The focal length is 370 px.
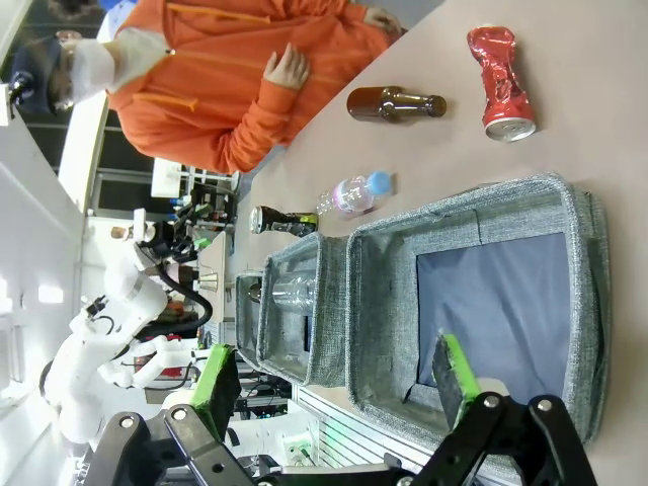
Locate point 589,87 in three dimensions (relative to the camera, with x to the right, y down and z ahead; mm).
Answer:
(237, -146, 244)

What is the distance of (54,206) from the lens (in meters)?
3.535

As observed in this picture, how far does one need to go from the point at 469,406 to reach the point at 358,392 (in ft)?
1.147

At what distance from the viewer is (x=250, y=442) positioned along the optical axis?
2.999 feet

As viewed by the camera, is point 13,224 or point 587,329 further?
point 13,224

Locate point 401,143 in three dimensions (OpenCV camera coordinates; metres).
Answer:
(0.110, -0.153, 0.502)

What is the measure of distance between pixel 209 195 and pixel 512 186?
5.080 metres

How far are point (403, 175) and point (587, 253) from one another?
1.040 ft

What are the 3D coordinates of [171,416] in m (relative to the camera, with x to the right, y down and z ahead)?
(-0.044, 0.048, 0.092)

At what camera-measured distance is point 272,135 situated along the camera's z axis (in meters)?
0.847

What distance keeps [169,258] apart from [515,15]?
85.7cm

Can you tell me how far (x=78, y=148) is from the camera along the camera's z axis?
454.6 centimetres

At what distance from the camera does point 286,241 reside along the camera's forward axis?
35.06 inches

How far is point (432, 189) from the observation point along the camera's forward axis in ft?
1.453

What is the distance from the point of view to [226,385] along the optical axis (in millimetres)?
125

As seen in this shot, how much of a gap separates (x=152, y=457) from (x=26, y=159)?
3.949 metres

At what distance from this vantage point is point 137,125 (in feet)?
2.555

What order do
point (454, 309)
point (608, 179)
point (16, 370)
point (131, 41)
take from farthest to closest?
point (16, 370), point (131, 41), point (454, 309), point (608, 179)

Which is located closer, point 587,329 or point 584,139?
point 587,329

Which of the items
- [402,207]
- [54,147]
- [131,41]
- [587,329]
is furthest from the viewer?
[54,147]

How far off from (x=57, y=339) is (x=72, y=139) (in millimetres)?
3036

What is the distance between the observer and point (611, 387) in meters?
0.219

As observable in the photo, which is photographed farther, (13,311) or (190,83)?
(13,311)
